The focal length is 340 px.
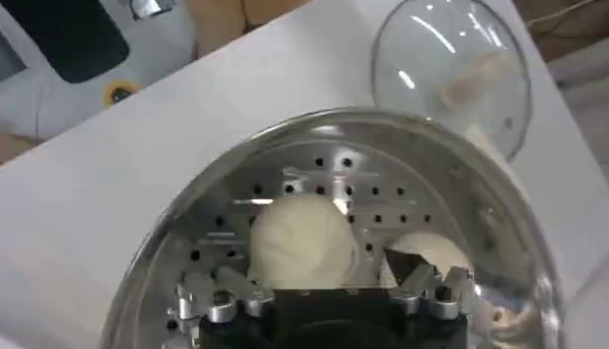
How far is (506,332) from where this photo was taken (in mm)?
263

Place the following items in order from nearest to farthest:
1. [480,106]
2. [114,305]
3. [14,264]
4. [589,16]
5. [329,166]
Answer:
[114,305] < [329,166] < [14,264] < [480,106] < [589,16]

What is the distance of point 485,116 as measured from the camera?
51.8 cm

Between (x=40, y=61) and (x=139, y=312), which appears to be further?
(x=40, y=61)

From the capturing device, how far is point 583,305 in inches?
19.53

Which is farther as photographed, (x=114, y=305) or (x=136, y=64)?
(x=136, y=64)

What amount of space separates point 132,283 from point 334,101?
1.148 feet

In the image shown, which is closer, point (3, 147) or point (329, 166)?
point (329, 166)

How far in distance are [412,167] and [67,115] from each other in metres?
0.86

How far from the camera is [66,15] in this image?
777 millimetres

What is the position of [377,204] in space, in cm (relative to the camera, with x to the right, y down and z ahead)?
(6.0, 2.5, 27.9)

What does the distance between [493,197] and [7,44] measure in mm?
1049

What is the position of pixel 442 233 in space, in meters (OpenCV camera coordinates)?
(0.121, 0.052, 0.294)

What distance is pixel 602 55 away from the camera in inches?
39.43

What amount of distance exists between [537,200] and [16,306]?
659 mm

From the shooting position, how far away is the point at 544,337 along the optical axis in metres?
0.24

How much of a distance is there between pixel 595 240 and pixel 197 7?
4.223 ft

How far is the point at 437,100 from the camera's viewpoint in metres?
0.50

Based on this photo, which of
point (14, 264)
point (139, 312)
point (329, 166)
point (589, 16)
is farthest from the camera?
point (589, 16)

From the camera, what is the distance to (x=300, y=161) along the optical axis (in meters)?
0.26

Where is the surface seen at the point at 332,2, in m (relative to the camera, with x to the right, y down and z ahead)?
(0.039, -0.237, 0.469)

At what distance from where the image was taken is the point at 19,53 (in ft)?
2.60

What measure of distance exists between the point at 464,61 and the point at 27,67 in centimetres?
94.7
